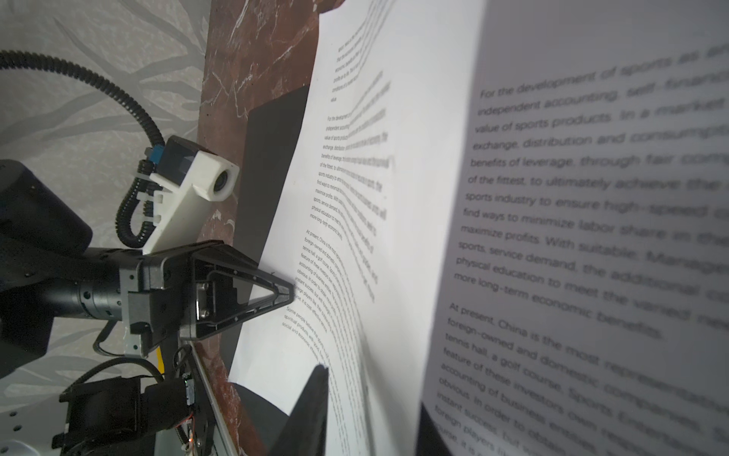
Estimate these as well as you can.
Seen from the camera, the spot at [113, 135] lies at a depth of 53.4 centimetres.
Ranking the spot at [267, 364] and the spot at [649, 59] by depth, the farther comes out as the spot at [267, 364].
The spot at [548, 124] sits 9.1 centimetres from the camera.
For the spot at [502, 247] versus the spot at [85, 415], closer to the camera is the spot at [502, 247].
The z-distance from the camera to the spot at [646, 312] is 7.3 centimetres.
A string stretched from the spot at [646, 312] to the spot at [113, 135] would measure 77.2 centimetres.
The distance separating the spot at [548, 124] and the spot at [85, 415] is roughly 52.3 centimetres.
